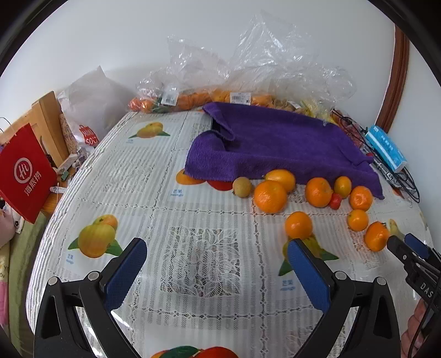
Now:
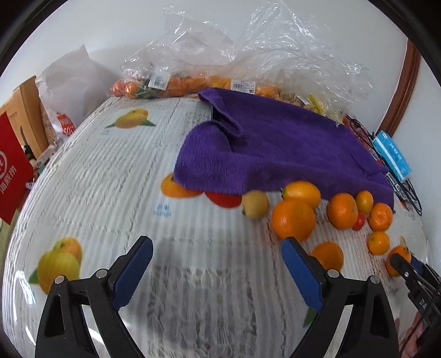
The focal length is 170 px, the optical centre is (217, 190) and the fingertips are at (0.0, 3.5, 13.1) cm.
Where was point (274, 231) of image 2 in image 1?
[257, 206]
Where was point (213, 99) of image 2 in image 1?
[213, 113]
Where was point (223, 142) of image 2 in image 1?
[219, 145]
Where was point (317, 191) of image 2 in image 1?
[292, 176]
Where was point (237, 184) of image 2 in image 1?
[229, 173]
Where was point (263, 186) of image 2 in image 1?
[249, 175]
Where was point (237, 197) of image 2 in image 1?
[230, 183]
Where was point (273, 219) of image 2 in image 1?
[254, 197]
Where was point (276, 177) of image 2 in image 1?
[258, 167]
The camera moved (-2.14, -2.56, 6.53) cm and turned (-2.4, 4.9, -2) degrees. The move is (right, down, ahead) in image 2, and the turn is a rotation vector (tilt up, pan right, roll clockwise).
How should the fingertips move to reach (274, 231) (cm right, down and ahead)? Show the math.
Same point in image 1: (257, 206)
Lens distortion: too large to triangulate
Estimated depth: about 13.8 cm
Right of the camera: about 4.9 cm
Down from the camera: about 3.5 cm
From the fingertips = (right, down, depth) - fingertips = (4.9, 3.5, 13.8) - (0.0, 3.5, 13.1) = (4.9, 0.0, 0.7) cm
Between the fingers? maybe
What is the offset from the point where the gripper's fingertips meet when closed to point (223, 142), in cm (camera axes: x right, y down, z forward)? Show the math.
Same point in image 1: (219, 145)
Lens distortion: small
Corrected for the turn = (219, 145) rotated by (2.4, -4.9, 2) degrees = (206, 137)
Shift in x = 206 - 223 = -17 px
Pixels from centre = 206 - 217 = -11 px
Depth = (focal length * move right - pixels from centre * move ahead) / shift = (170 * (-2.14) - (-11) * 6.53) / (-17) = (-363.8 - (-71.83)) / (-17) = -291.97 / (-17) = 17.2 cm
Right of the camera: about 0.6 cm
Down from the camera: about -5.1 cm
From the fingertips = (right, down, depth) - fingertips = (0.6, -5.1, 17.2) - (0.0, 3.5, 13.1) = (0.6, -8.6, 4.1) cm
Between the fingers? no
